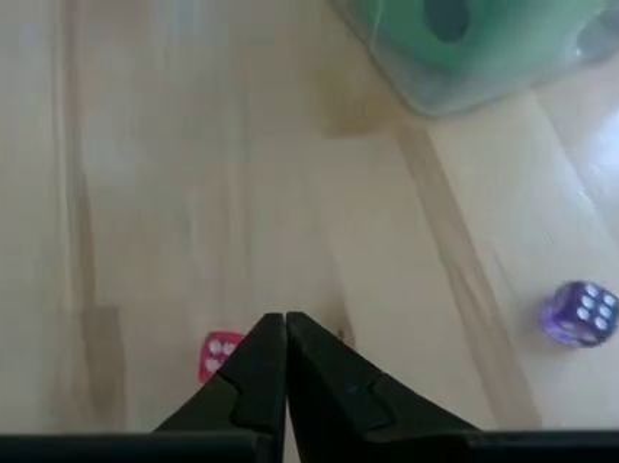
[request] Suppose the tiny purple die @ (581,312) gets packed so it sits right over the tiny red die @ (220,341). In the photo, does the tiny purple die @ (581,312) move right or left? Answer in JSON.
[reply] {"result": "left"}
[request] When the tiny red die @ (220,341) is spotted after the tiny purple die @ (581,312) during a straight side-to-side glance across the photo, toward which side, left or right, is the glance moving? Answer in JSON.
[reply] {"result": "left"}
